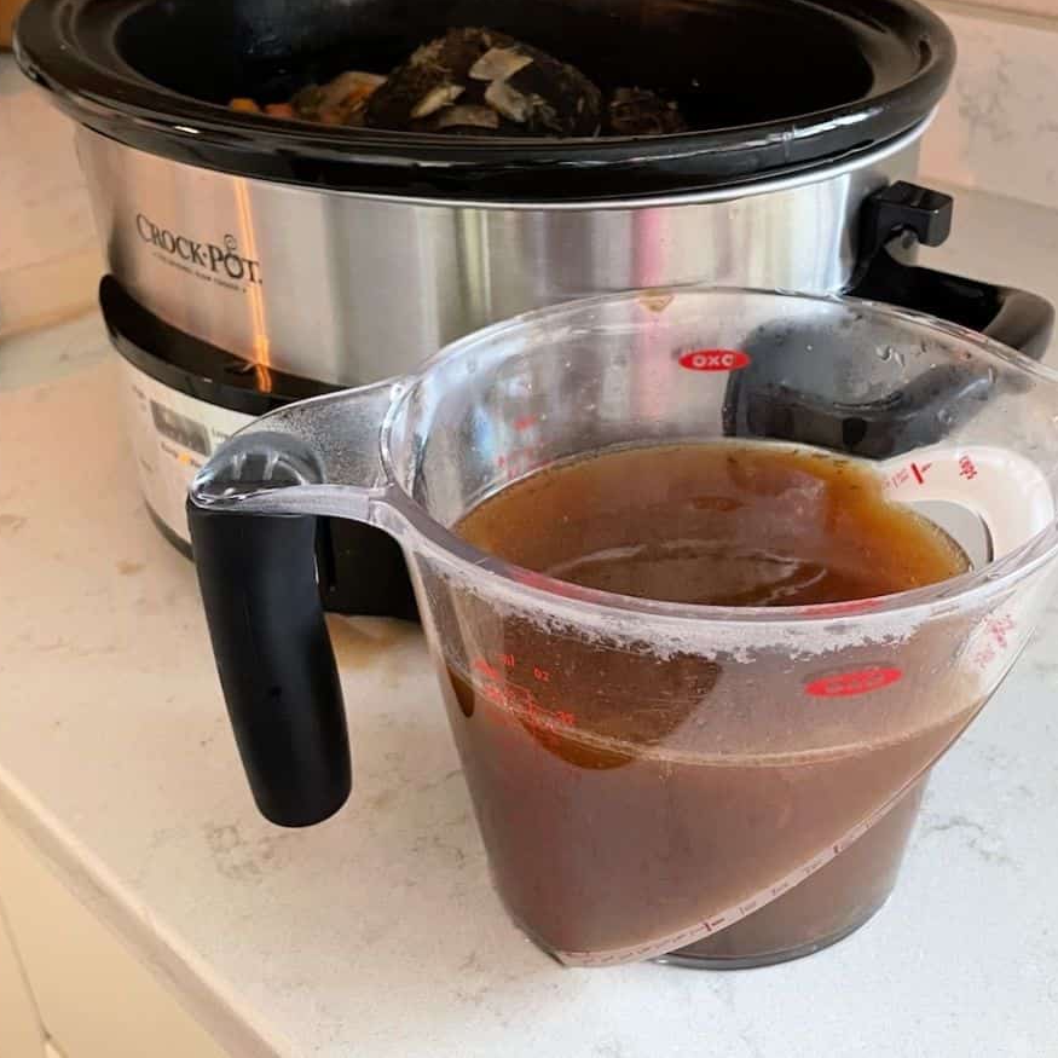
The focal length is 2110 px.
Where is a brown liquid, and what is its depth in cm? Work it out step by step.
Location: (689, 730)
Edges: (659, 949), (722, 441)
Size in pixels = √((722 - 659)² + (949 - 441)²) = 512 px
Real size ≈ 11.3 cm
Distance = focal length · real size / size in pixels = 2110 · 11.3 / 512 = 46.6 cm
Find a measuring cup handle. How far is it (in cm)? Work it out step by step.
Location: (284, 589)
Edges: (276, 822), (295, 403)
Size in pixels = √((295 - 276)² + (822 - 403)²) = 419 px
Real size ≈ 9.3 cm
Distance = focal length · real size / size in pixels = 2110 · 9.3 / 419 = 46.8 cm
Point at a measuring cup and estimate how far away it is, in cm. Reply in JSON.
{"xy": [642, 689], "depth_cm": 43.5}
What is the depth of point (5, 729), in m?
0.568
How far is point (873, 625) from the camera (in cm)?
41.6
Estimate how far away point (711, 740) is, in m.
0.438
